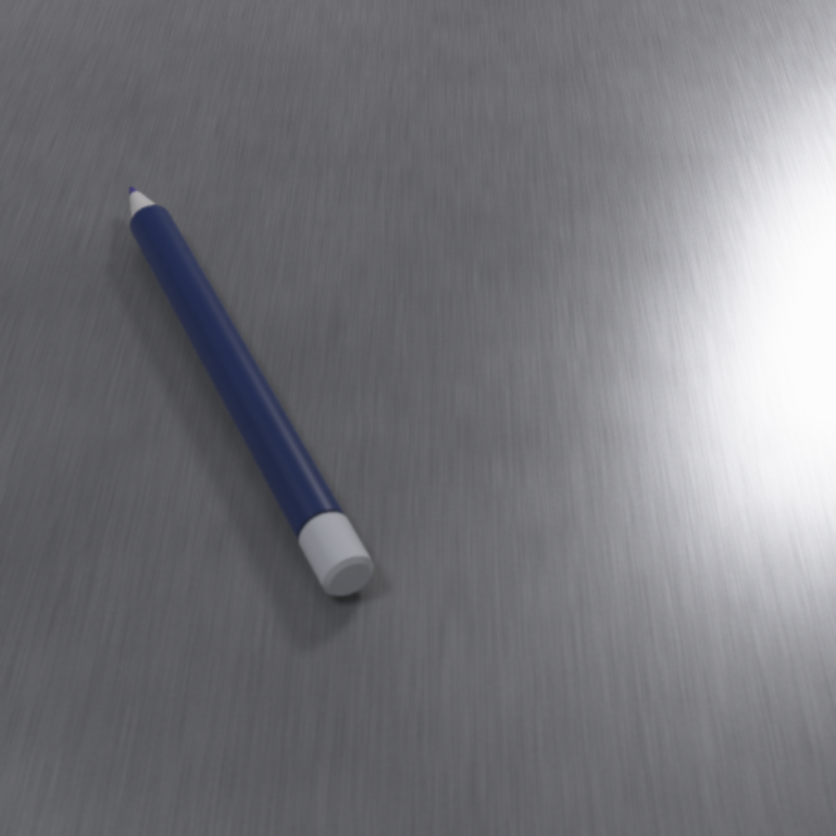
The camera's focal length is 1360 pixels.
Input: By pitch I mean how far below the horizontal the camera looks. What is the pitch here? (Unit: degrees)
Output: 45 deg
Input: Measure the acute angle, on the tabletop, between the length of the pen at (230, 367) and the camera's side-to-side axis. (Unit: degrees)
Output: 64 deg
